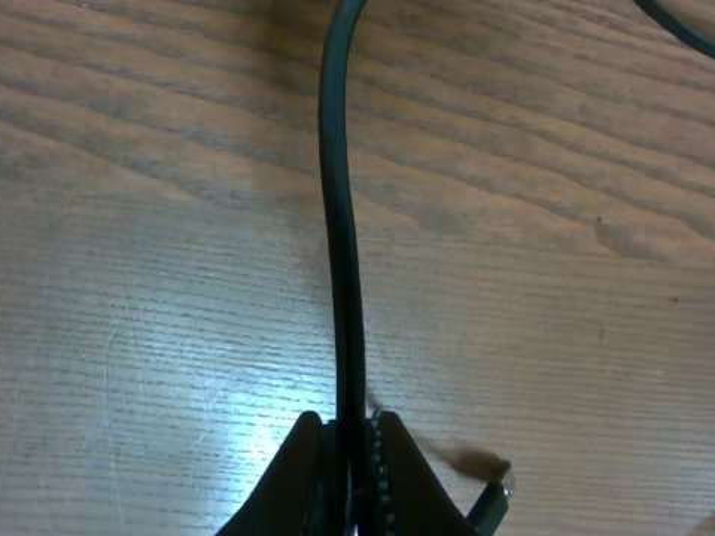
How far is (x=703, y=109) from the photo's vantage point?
207 mm

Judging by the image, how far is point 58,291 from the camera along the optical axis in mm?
183

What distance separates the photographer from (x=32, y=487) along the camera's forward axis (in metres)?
0.198

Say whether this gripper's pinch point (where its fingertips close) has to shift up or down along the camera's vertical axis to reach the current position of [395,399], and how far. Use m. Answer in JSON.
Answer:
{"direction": "down", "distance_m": 0.025}

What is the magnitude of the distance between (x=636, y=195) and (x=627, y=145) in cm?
2.3

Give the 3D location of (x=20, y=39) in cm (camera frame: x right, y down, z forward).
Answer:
(-11.6, -7.9, 16.3)

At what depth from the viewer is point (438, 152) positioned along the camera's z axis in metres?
0.194

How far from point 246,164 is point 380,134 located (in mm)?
53

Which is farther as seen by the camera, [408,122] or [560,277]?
[560,277]

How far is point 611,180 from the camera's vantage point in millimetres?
208

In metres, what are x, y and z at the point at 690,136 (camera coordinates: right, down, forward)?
(0.144, -0.057, 0.209)

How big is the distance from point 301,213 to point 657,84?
0.158 meters

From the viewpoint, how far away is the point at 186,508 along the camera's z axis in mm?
211

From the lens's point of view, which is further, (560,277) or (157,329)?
(560,277)

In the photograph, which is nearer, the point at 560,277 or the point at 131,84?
the point at 131,84

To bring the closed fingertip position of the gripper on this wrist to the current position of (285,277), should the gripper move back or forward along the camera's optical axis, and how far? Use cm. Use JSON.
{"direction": "forward", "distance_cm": 10.0}

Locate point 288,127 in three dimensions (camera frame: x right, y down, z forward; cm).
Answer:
(-2.6, -5.3, 18.3)

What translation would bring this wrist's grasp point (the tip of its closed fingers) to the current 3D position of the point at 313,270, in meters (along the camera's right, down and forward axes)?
(-0.016, -0.033, 0.101)

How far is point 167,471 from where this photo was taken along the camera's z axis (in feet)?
0.676

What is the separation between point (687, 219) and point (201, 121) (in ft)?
0.696

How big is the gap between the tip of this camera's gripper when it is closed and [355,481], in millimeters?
13

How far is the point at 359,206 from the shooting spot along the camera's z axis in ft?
0.635

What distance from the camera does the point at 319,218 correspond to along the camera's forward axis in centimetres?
19.1

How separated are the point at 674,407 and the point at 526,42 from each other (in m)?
0.188

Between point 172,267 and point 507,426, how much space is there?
0.165 meters
